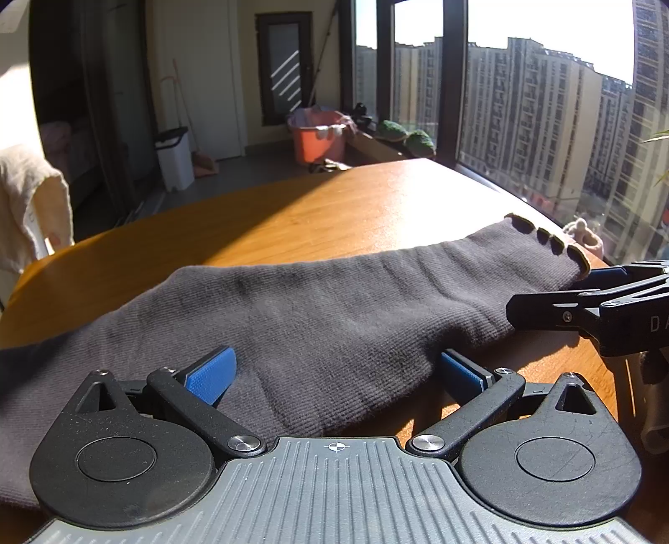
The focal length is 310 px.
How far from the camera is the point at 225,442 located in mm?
62

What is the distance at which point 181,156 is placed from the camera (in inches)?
66.83

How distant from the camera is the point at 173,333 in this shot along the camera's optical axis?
0.155 m

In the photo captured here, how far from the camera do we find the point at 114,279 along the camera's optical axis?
0.222 meters

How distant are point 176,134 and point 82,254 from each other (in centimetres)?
181.2

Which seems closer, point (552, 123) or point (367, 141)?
point (552, 123)

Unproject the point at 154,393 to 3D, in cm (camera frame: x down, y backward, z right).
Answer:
(3.6, -8.0, -5.6)

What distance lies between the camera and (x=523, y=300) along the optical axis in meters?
0.135

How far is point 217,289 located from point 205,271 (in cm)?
1.7

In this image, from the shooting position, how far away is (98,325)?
0.150 meters

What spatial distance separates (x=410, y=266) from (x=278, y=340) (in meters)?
0.092

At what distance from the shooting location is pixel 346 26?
1.863 metres

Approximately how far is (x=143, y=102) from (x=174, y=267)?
7.547 ft

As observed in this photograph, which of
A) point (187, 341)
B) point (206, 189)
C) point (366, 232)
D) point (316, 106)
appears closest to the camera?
point (187, 341)

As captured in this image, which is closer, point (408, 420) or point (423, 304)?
point (408, 420)

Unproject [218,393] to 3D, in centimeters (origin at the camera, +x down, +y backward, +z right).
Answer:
(4.8, -11.5, -4.8)

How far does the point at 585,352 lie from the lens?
0.152 meters

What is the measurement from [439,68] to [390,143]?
54.0 centimetres

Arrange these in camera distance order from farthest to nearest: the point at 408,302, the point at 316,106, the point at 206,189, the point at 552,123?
the point at 316,106 > the point at 206,189 > the point at 552,123 > the point at 408,302

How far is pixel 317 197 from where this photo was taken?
0.330 metres

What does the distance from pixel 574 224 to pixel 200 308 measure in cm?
95.2

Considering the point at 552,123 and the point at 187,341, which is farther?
the point at 552,123

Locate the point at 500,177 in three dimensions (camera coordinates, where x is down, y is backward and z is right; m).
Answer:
(-0.409, -1.125, 0.682)
